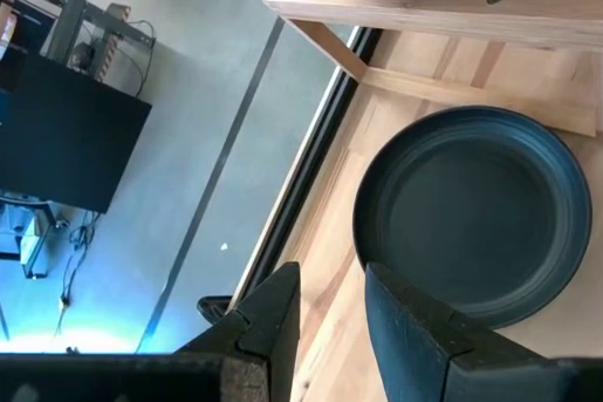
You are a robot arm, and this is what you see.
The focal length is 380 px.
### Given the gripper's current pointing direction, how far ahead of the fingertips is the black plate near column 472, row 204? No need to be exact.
Still 225 millimetres.

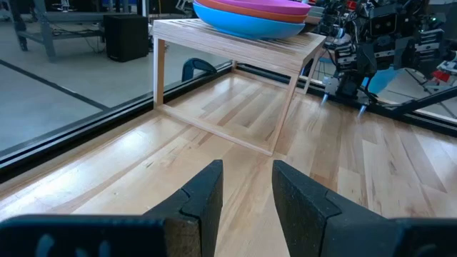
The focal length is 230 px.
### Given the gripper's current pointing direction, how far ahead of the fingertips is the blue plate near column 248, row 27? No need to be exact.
Still 271 millimetres.

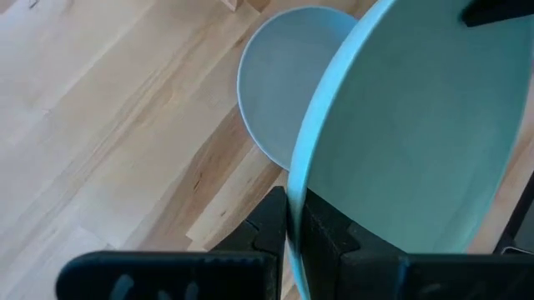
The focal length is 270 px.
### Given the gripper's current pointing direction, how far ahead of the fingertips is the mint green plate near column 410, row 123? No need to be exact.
Still 52 millimetres.

